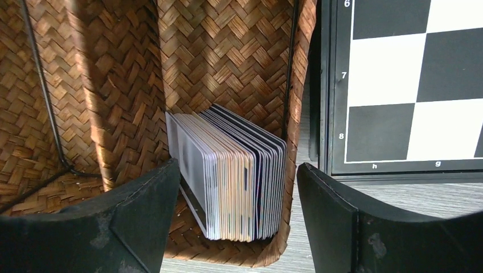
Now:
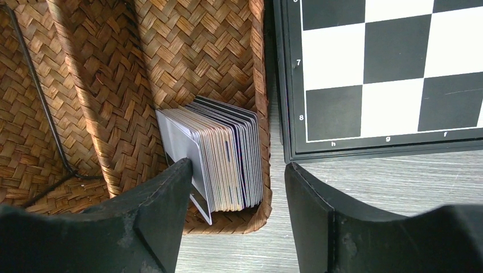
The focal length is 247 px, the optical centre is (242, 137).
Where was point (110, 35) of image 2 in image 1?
[127, 30]
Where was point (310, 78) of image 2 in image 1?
[354, 93]
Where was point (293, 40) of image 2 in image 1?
[340, 49]
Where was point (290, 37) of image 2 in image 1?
[337, 47]
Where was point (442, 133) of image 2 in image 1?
out of view
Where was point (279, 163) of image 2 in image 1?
hidden
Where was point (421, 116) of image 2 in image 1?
[480, 141]
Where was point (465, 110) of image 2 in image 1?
out of view
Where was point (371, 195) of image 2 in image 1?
hidden
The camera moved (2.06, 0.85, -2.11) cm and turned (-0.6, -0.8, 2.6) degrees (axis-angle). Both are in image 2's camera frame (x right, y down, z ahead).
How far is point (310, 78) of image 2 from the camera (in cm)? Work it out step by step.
Match in image 1: (354, 93)
Lens distortion: small
Without the rotation = (354, 93) rotated by (0.6, 0.8, -2.6) degrees = (356, 85)
Parallax in x = 356 − 310 = 46 px
Pixels from centre = 356 − 242 = 114 px
Depth = (focal length × move right − pixels from centre × move ahead) ÷ parallax = (247 × 2.06 − 114 × (-2.11)) ÷ 46 = (508.82 − (-240.54)) ÷ 46 = 749.36 ÷ 46 = 16.3 cm
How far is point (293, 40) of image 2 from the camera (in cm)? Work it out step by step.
Match in image 1: (340, 49)
Lens distortion: small
Without the rotation = (340, 49) rotated by (0.6, 0.8, -2.6) degrees = (340, 41)
Parallax in x = 340 − 293 = 47 px
Pixels from centre = 340 − 242 = 98 px
Depth = (focal length × move right − pixels from centre × move ahead) ÷ parallax = (247 × 2.06 − 98 × (-2.11)) ÷ 47 = (508.82 − (-206.78)) ÷ 47 = 715.6 ÷ 47 = 15.2 cm
